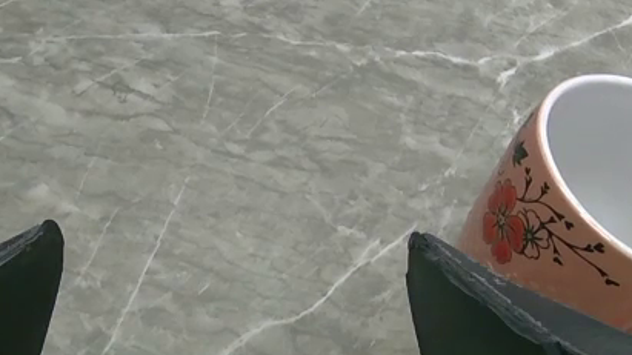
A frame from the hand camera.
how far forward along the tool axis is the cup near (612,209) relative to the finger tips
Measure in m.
approximately 0.06 meters

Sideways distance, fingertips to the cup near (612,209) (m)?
right: 0.14 meters

